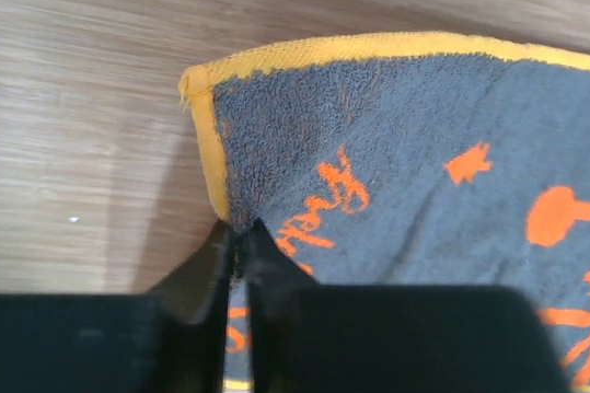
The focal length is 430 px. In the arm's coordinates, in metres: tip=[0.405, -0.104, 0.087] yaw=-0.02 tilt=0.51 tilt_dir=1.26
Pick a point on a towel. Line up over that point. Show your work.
Towel: at (396, 158)
Where the gripper would land: (220, 155)
Error right in the picture ≈ 0.095 m
Error up in the picture ≈ -0.007 m
Picture right, in the arm's axes = (cos(yaw), sin(yaw)) = (cos(-0.02), sin(-0.02)) = (1.000, -0.020)
Picture up, in the arm's axes = (-sin(yaw), cos(yaw)) = (0.020, 1.000)
Move = error right × picture right + error up × picture up = 0.095 × (1.000, -0.020) + (-0.007) × (0.020, 1.000) = (0.095, -0.009) m
New position = tip + move = (0.405, -0.104) + (0.095, -0.009) = (0.500, -0.113) m
Length of the move = √(0.095² + (-0.009)²) = 0.095 m
Lined up already (within 0.02 m)? 0.095 ≥ 0.02, so no
